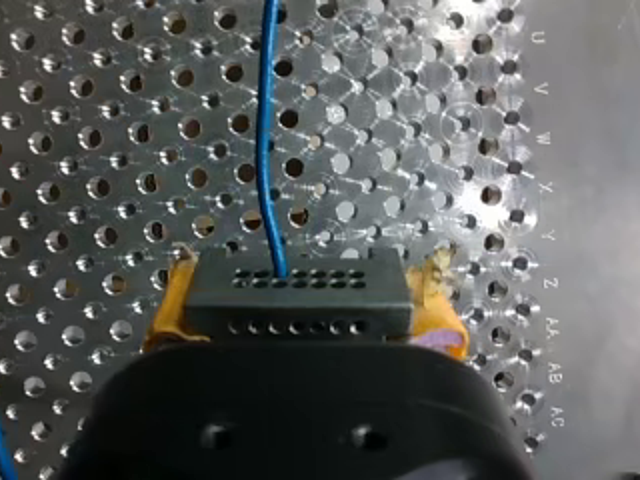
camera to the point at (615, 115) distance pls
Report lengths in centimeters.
about 25.5cm
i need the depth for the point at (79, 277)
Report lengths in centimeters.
about 24.7cm
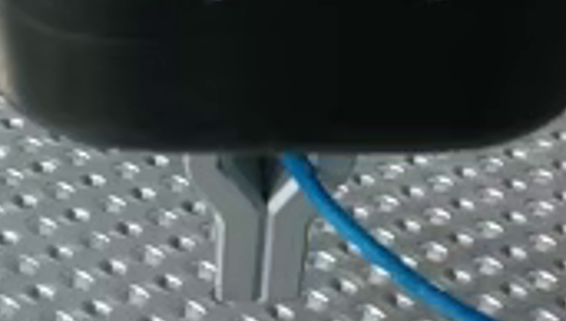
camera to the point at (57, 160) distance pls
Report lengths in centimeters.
about 38.5cm
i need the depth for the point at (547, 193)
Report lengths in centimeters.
about 42.4cm
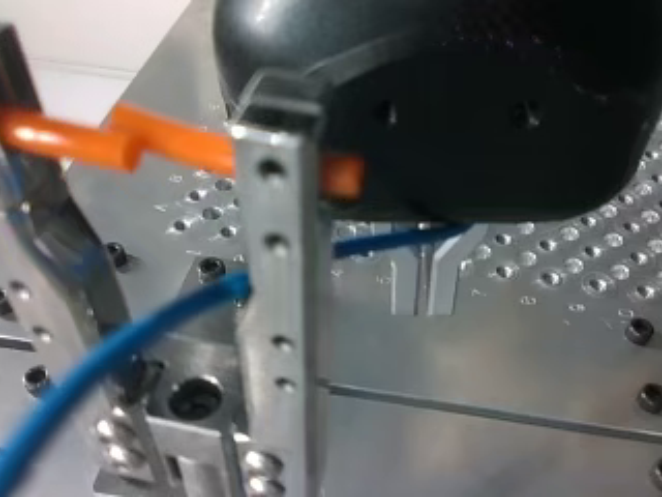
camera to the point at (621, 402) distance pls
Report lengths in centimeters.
about 22.2cm
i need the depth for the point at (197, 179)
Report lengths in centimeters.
about 30.2cm
